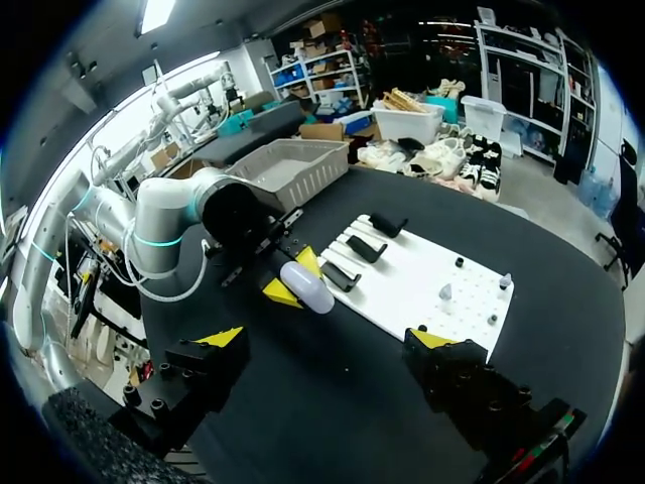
what depth is the case @ (304, 287) at
Measure in inches. Use a full sentence.
Answer:
The camera is separated from the case @ (304, 287) by 6.7 inches.
is the spot at (166, 157) behind the spot at (361, 291) depth-wise
(Y/N)
Answer:
Y
Does the spot at (427, 420) or the spot at (208, 296) sit farther from the camera? Use a full sentence.
Answer:
Of the pair the spot at (427, 420) and the spot at (208, 296), the one farther out is the spot at (208, 296).
Out of the spot at (327, 262) and the spot at (370, 162), which one is the farther away? Use a full sentence.
Answer:
Between the spot at (327, 262) and the spot at (370, 162), the one lying at greater depth is the spot at (370, 162).
What's the camera's distance to the spot at (347, 322) in inches? Use a full sentence.
Answer:
The spot at (347, 322) appears at a camera distance of 10.8 inches.
